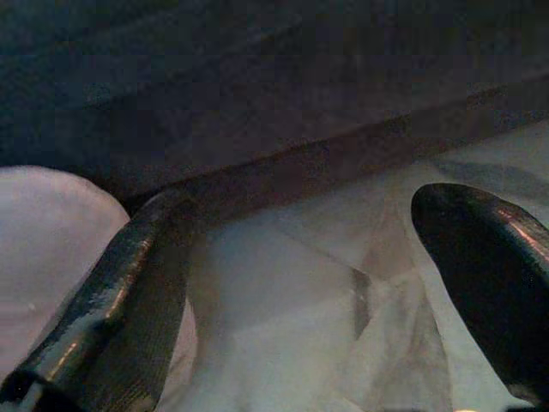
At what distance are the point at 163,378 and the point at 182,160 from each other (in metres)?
0.239

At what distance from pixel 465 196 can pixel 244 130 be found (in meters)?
0.228

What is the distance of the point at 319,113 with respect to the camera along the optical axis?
0.985ft

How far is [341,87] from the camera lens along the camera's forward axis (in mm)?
288

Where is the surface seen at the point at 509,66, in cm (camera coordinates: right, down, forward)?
(21.7, -12.5, 31.5)

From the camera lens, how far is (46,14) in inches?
8.37

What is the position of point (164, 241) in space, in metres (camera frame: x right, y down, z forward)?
(-0.023, 0.008, 0.072)

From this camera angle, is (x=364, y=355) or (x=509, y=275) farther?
(x=364, y=355)

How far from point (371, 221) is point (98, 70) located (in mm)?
497

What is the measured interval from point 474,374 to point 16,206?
55.6 cm

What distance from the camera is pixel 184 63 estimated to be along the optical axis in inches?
9.58

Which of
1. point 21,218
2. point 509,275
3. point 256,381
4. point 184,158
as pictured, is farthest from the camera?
point 256,381

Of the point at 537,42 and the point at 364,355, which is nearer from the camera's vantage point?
the point at 537,42

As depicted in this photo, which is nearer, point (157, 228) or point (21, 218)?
point (157, 228)

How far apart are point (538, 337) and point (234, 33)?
0.244m

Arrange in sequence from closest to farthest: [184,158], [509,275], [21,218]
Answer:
[509,275] → [21,218] → [184,158]

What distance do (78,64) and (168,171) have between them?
0.336 feet

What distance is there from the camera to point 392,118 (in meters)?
0.327

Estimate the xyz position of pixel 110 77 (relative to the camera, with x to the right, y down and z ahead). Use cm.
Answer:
(-11.1, -8.5, 23.5)

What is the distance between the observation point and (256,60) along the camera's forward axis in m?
0.256

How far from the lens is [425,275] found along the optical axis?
21.76 inches

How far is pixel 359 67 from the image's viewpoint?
0.280m

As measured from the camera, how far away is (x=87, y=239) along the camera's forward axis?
0.257 metres
